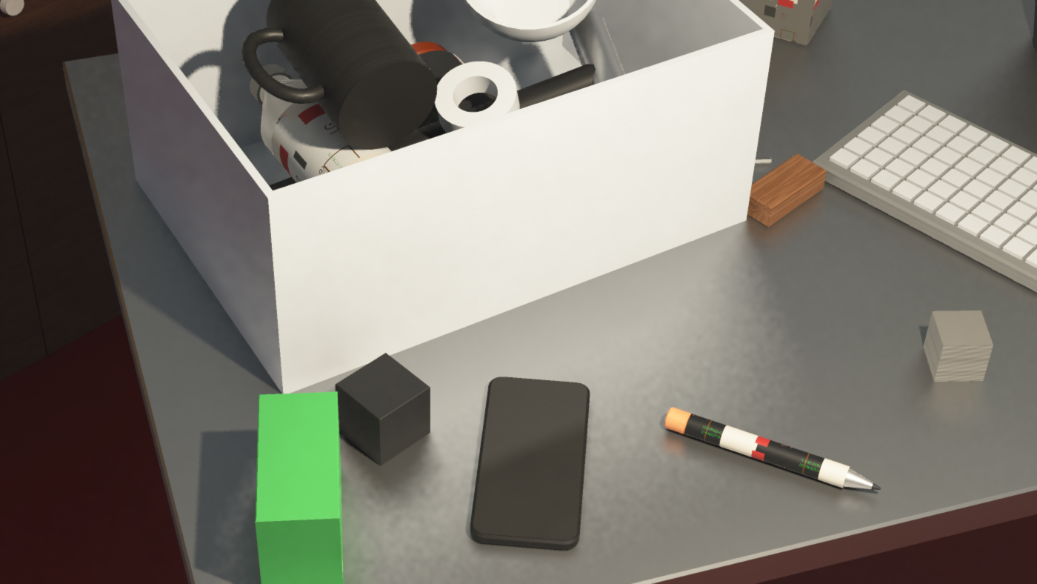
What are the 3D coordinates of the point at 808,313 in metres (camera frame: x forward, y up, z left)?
(1.309, -0.015, -0.205)

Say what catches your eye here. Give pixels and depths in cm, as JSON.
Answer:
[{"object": "marker", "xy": [766, 450], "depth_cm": 119.3}, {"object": "mug", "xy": [347, 67], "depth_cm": 121.1}]

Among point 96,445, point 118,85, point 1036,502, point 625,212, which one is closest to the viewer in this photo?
point 1036,502

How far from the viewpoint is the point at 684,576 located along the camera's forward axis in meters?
1.134

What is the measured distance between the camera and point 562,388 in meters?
1.235

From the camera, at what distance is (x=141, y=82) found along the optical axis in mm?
1288

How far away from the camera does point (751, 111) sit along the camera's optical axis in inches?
51.51

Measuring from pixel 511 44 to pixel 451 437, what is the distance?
0.422 metres

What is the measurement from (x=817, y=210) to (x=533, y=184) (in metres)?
0.268

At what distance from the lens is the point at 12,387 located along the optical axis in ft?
8.022

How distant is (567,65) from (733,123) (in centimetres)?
24.8

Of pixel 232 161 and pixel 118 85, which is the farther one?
pixel 118 85

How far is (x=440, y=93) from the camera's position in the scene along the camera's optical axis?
1.299 metres

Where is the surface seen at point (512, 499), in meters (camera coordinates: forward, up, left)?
(1.161, -0.130, 0.003)

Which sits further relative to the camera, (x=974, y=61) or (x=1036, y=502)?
(x=974, y=61)

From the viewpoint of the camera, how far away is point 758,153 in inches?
56.85

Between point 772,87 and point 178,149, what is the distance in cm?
50.9

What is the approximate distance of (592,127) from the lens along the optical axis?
1232mm
